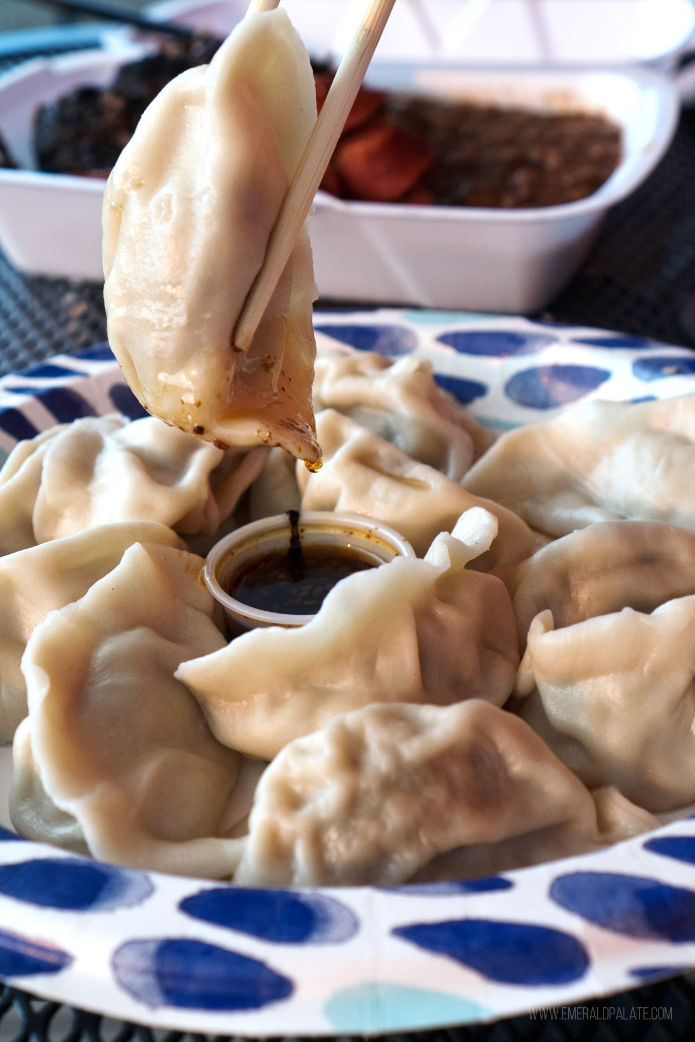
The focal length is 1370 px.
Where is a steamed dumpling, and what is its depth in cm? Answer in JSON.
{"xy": [216, 244], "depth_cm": 24.8}
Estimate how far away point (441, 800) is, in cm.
23.7
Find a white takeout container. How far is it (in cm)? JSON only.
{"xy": [278, 540], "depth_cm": 31.1}
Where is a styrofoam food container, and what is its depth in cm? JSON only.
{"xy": [492, 235], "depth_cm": 43.6}
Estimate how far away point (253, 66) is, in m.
0.251
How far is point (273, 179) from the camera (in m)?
0.254
